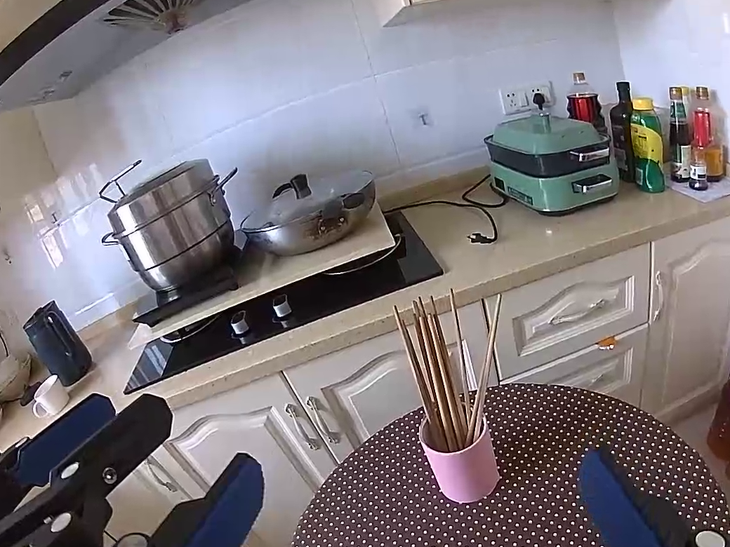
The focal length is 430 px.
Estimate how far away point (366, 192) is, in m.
0.87
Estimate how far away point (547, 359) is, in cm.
92.3
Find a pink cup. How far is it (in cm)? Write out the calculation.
Pixel: (467, 475)
Edges: (430, 464), (492, 451)
Apparent span = sqrt((492 - 430)^2 + (464 - 451)^2) = 63 px
Actual span: about 7.4 cm
Distance from the camera = focal length * actual span / apparent span = 430 * 7.4 / 63 = 50.5 cm
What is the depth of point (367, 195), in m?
0.88
